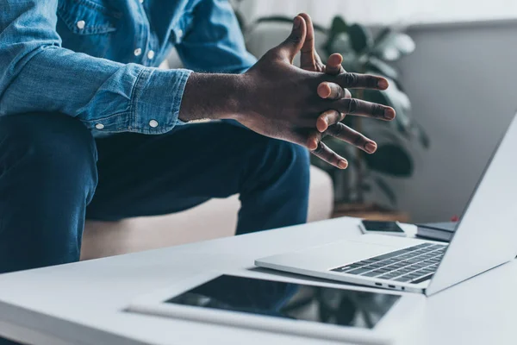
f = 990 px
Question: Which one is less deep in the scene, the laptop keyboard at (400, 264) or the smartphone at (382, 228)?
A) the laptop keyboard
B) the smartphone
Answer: A

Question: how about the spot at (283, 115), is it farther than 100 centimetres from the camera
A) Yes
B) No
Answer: A

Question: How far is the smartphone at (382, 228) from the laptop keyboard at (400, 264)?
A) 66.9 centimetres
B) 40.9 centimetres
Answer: B

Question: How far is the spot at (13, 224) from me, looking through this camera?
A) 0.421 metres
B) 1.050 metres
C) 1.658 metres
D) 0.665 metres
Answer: C

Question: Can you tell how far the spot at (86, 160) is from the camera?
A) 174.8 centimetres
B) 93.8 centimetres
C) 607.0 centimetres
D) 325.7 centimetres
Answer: A

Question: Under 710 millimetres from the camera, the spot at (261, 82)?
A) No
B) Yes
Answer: A

